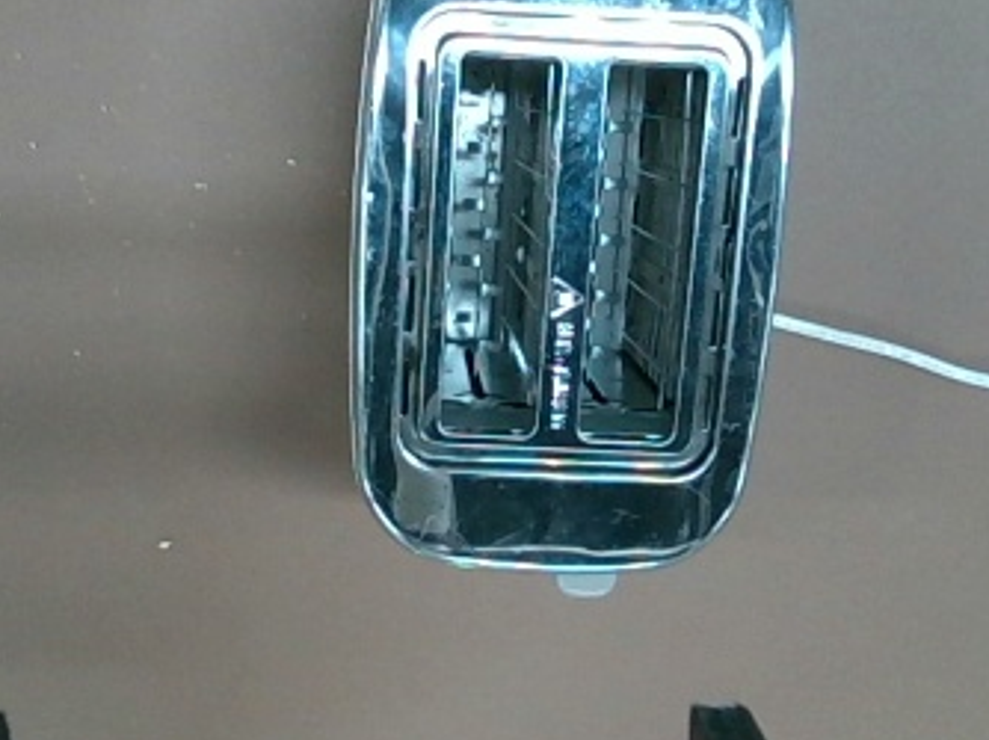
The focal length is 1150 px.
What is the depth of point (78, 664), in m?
0.629
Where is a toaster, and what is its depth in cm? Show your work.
Position in the image: (561, 273)
Endpoints: (353, 226), (776, 253)
Span in pixels = sqrt((776 - 353)**2 + (253 - 226)**2) = 424 px
True span ~ 15.3 cm
Depth = focal length * true span / span in pixels = 1150 * 15.3 / 424 = 41.5 cm
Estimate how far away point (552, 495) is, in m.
0.426
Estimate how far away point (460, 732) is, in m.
0.641
